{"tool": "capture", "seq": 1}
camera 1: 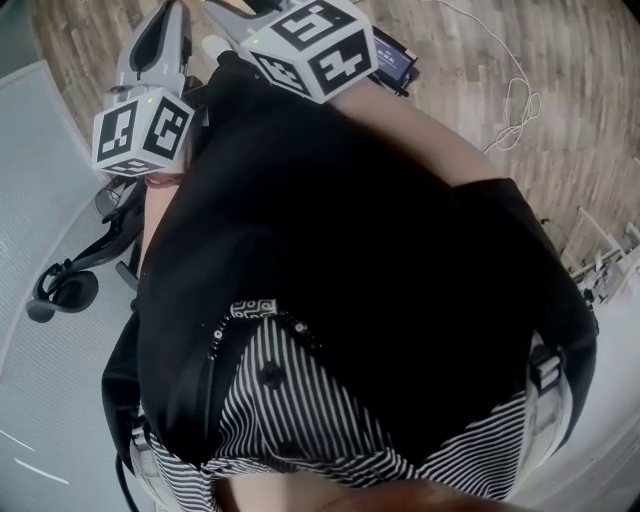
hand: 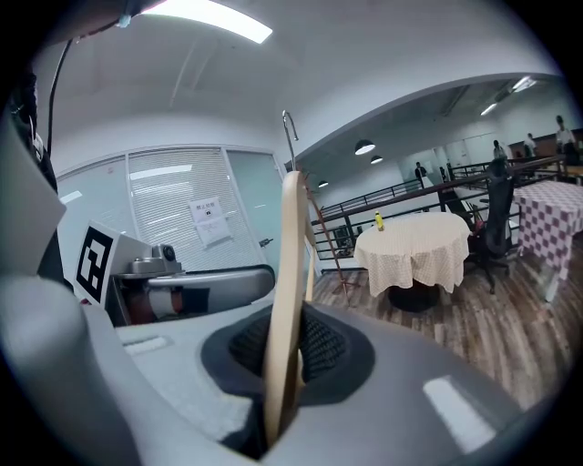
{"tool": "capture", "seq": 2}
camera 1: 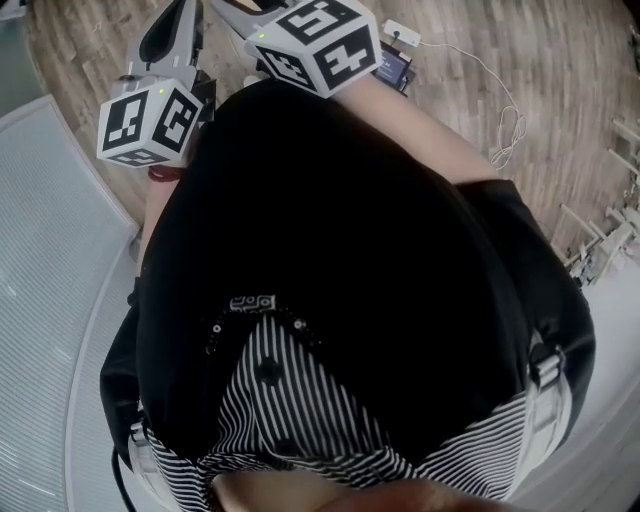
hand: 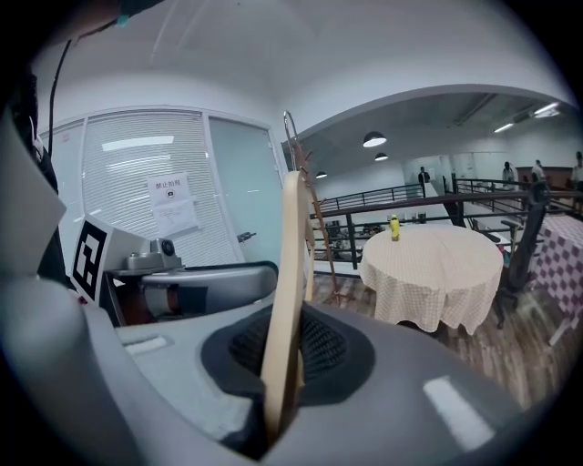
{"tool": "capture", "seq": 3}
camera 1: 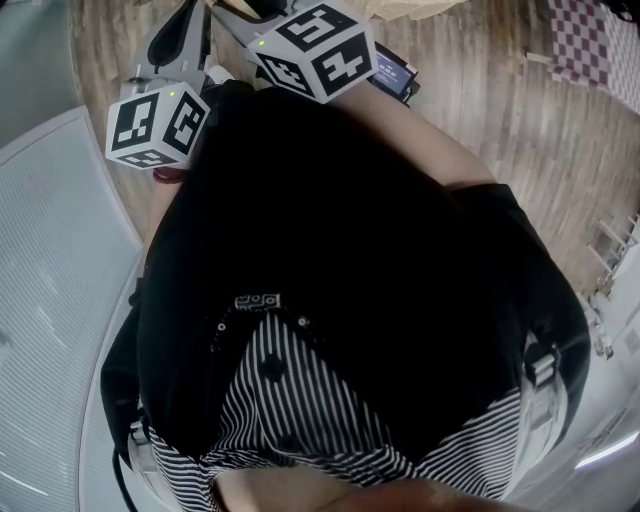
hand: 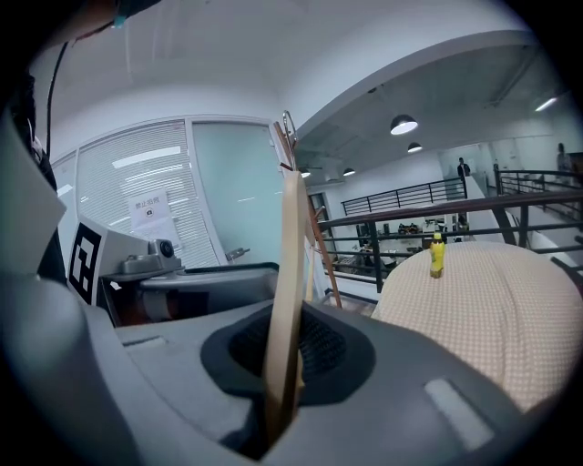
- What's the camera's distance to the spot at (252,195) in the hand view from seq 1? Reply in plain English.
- Depth: 1.85 m.
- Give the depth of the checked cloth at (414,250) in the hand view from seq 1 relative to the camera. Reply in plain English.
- Depth: 0.71 m.
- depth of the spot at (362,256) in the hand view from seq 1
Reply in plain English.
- Maybe 1.16 m.
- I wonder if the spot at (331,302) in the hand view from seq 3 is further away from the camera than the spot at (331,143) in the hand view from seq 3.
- no
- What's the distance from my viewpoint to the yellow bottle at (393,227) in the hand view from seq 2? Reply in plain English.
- Maybe 0.95 m.
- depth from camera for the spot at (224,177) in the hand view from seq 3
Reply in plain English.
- Somewhere near 1.19 m.
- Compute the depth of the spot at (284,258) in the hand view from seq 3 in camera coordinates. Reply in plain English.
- Approximately 0.09 m.
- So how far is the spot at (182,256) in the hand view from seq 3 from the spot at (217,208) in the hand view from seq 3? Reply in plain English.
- I'd say 0.50 m.
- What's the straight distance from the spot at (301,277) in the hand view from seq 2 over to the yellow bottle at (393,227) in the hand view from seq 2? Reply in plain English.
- roughly 1.18 m
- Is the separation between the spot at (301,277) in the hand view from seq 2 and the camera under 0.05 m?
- no
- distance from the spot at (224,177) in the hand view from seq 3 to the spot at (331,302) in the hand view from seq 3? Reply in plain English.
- Close to 1.93 m.
